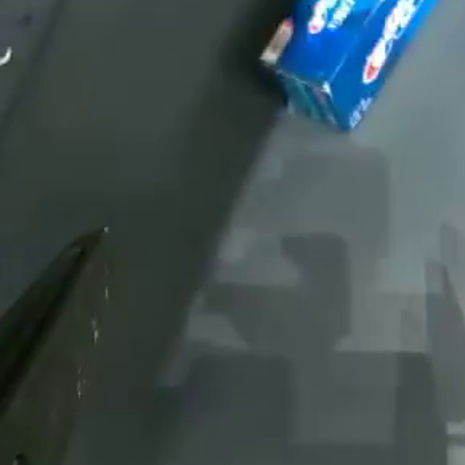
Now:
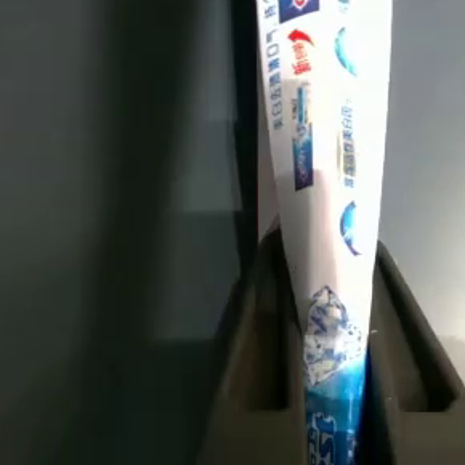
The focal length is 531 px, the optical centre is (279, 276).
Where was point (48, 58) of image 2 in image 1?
out of view
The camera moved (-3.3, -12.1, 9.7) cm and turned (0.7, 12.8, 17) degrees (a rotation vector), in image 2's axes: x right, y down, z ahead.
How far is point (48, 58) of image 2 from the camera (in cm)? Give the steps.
In image 1: out of view, so can't triangulate
Depth ≈ 14.9 cm
